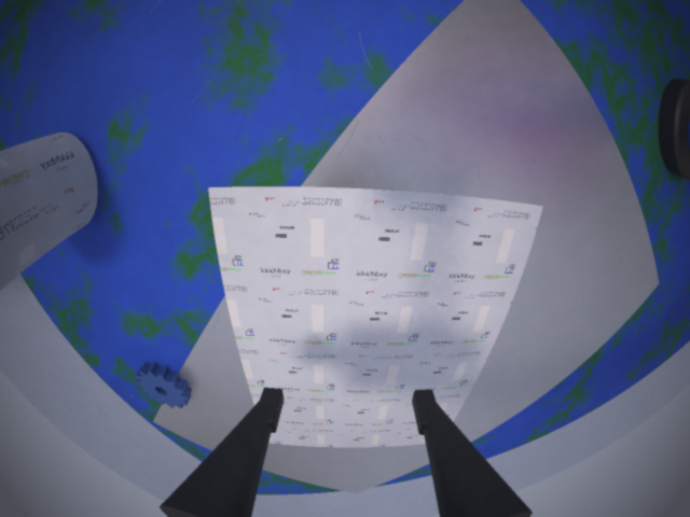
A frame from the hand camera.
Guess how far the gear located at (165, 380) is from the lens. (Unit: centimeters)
22.8 centimeters

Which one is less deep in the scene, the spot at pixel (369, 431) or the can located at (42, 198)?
The can located at (42, 198)

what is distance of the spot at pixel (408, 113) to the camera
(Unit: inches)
5.6 inches

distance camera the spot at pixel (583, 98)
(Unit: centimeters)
12.9 centimeters

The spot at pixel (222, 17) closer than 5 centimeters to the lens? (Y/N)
N

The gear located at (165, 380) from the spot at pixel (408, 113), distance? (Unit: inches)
11.4 inches

